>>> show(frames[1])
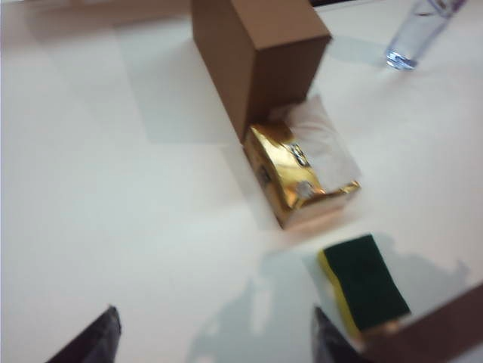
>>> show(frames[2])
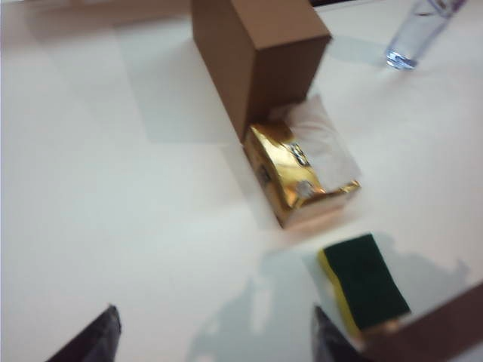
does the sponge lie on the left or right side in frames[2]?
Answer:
right
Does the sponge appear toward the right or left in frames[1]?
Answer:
right
